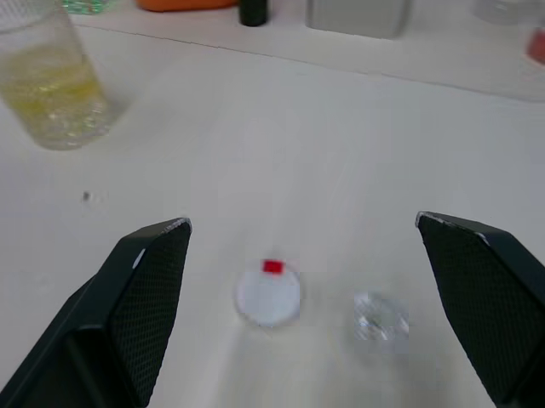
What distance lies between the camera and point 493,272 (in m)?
0.07

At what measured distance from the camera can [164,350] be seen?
7.8 centimetres

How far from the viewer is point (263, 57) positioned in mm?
357

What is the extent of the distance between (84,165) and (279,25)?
28.4 centimetres

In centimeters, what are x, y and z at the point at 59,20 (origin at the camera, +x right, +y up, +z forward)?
(-14.4, 12.2, 22.2)

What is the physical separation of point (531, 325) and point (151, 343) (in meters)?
0.07

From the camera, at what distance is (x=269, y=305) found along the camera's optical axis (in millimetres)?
177

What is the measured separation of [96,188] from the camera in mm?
241

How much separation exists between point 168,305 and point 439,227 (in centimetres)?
7.4

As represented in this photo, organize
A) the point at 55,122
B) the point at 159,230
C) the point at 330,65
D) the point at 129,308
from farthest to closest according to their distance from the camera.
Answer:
the point at 330,65 > the point at 55,122 > the point at 159,230 > the point at 129,308

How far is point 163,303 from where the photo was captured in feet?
0.26

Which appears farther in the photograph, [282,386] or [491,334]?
[282,386]

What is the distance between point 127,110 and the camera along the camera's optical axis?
0.992 feet

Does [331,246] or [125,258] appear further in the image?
[331,246]

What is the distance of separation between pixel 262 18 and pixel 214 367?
1.258 ft

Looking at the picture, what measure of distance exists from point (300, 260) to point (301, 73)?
0.22 metres

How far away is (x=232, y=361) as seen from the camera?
16.4cm

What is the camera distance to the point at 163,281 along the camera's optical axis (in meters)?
0.08

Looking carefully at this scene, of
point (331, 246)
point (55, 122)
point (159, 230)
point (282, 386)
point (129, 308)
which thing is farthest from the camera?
point (55, 122)

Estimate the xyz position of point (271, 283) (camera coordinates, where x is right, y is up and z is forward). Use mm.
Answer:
(-1, -45, 183)

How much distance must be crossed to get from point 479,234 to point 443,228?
0.050 feet

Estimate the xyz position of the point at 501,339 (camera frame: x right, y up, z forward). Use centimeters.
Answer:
(4.6, -2.8, 6.6)

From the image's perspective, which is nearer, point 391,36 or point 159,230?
point 159,230
